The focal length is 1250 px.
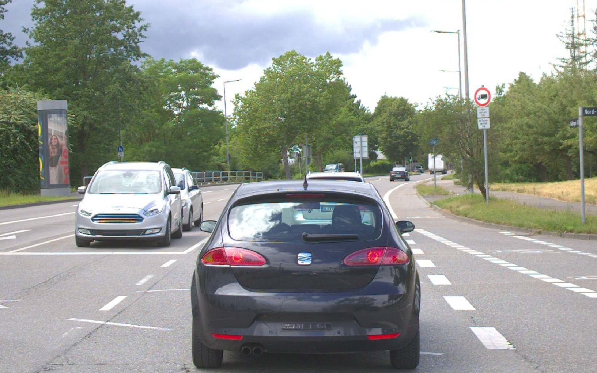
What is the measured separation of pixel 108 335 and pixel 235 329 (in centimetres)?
366

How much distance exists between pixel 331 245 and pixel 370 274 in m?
0.65

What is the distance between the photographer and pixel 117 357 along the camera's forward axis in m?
10.4

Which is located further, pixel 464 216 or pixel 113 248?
pixel 464 216

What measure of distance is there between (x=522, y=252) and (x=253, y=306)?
1595cm

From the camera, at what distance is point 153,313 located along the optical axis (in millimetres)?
13814

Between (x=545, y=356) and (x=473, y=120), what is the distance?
28977 millimetres

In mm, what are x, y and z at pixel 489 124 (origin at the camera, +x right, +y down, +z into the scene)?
(5681, -1841, 37219)

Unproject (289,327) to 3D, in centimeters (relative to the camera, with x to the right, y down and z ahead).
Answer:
(-6, 96, 857)

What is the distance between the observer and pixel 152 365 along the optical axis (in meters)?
10.1

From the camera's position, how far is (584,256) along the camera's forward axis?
22.5 metres

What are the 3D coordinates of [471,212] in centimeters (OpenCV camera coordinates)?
(513, 77, 3711)

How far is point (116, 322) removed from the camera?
1288 cm

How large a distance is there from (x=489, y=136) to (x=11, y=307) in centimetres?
2624

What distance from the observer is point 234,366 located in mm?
8601

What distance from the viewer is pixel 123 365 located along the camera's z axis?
1012 cm

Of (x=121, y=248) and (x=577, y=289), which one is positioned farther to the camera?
(x=121, y=248)

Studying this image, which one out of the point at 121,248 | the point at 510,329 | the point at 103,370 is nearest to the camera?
the point at 103,370

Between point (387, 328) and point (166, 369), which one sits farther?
point (166, 369)

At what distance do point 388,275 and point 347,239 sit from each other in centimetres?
62

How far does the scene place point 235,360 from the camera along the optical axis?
8.60m

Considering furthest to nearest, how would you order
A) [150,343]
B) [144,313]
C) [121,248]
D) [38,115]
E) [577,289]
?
[38,115] → [121,248] → [577,289] → [144,313] → [150,343]

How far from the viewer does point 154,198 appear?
2482 centimetres
